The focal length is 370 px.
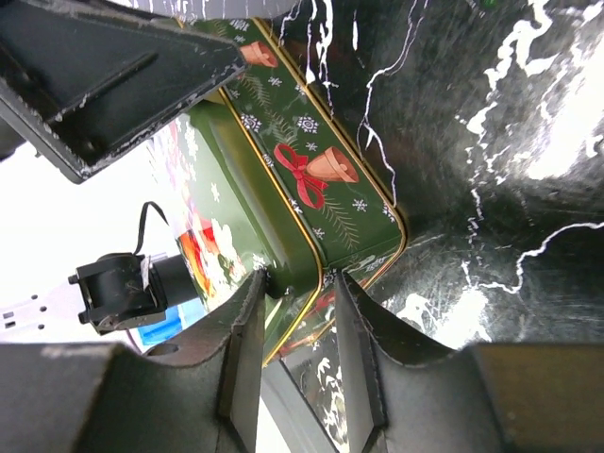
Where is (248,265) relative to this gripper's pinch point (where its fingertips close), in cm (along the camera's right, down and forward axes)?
(-2.2, -0.4, 0.8)

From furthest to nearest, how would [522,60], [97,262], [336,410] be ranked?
1. [97,262]
2. [336,410]
3. [522,60]

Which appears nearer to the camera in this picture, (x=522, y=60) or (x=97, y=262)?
(x=522, y=60)

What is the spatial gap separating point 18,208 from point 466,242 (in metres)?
0.757

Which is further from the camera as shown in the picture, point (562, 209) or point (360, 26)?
point (360, 26)

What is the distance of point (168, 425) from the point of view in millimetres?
44

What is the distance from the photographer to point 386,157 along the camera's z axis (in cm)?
15.7

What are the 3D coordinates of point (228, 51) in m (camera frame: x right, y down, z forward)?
(-0.032, -0.075, 0.154)

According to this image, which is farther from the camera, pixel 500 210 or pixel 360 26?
pixel 360 26

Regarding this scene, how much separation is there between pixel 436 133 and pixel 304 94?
7.6cm

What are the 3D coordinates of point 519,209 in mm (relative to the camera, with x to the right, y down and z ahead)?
(66, -6, 114)

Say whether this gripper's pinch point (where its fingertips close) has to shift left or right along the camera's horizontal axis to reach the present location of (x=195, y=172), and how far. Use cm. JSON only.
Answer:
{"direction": "left", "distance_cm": 5.4}

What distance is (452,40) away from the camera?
11.6 cm

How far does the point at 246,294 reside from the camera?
11.4cm

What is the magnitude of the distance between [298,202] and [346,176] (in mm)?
27

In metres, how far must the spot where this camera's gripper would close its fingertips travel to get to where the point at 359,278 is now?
0.028

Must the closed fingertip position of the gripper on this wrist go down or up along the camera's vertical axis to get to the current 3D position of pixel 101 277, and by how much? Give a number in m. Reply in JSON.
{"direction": "down", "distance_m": 0.034}

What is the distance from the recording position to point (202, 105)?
16.7cm

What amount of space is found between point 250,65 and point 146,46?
0.179 feet

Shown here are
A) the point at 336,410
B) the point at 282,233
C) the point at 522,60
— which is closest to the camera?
the point at 522,60

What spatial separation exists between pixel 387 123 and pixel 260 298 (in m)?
0.089

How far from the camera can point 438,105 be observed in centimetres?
12.8

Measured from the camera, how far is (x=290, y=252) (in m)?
0.136

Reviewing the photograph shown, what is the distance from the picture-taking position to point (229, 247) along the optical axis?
0.569 ft

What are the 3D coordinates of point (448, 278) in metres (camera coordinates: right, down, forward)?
(0.057, 0.019, 0.146)

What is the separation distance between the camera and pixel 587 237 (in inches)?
3.92

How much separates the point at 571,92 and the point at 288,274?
9.8 centimetres
